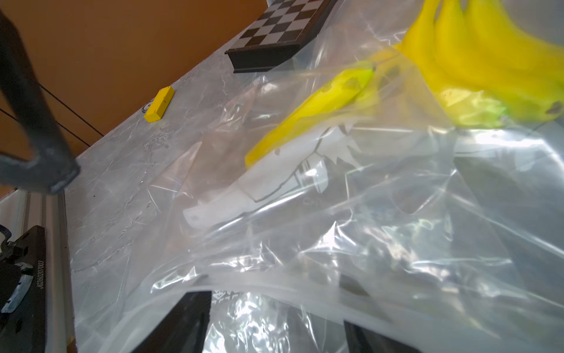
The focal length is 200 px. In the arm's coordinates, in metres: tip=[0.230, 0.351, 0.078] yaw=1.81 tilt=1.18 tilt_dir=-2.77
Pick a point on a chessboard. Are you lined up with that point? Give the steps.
Chessboard: pixel (288, 25)
Spot straight below the gripper: (303, 306)
Offset right in the image ≈ 0.016 m, ignoring height (the point only appears left of the landing spot because of the viewpoint)
Offset up in the image ≈ 0.405 m
Image right, in the arm's axes = (cos(yaw), sin(yaw)) = (cos(1.81), sin(1.81)) = (-0.237, 0.972)
Image up, in the arm's axes = (-sin(yaw), cos(yaw)) = (-0.972, -0.237)
Move = offset right × image right + offset up × image up = 0.016 × (-0.237, 0.972) + 0.405 × (-0.972, -0.237) = (-0.397, -0.080) m
New position = tip + move = (0.230, 0.351) + (-0.397, -0.080) = (-0.167, 0.271) m
Distance to move = √((-0.397)² + (-0.080)²) = 0.405 m
Lined up (within 0.02 m)? 0.405 ≥ 0.02, so no
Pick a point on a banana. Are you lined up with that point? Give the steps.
Banana: pixel (510, 85)
Spot straight below the gripper: (303, 306)
Offset right in the image ≈ 0.162 m
Offset up in the image ≈ 0.106 m
Image right, in the arm's axes = (cos(yaw), sin(yaw)) = (cos(1.81), sin(1.81)) = (-0.237, 0.972)
Image up, in the arm's axes = (-sin(yaw), cos(yaw)) = (-0.972, -0.237)
Move = offset right × image right + offset up × image up = 0.162 × (-0.237, 0.972) + 0.106 × (-0.972, -0.237) = (-0.141, 0.132) m
New position = tip + move = (0.230, 0.351) + (-0.141, 0.132) = (0.089, 0.483) m
Distance to move = √((-0.141)² + 0.132²) = 0.193 m
Lined up (within 0.02 m)? 0.193 ≥ 0.02, so no
